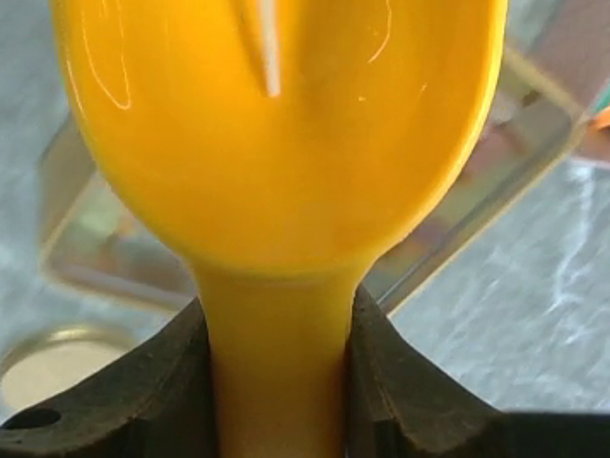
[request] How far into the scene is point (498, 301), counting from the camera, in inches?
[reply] Maybe 19.3 in.
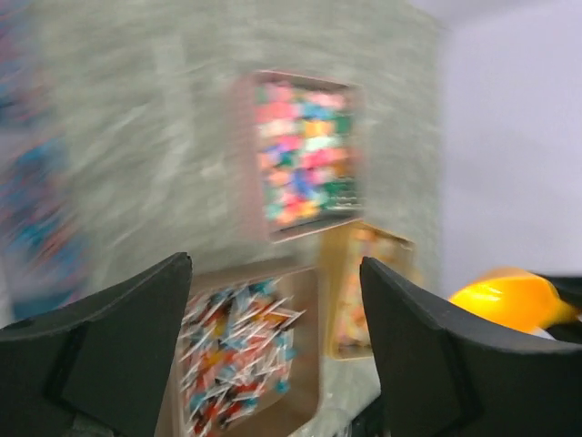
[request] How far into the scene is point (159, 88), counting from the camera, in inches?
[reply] Maybe 12.4 in.
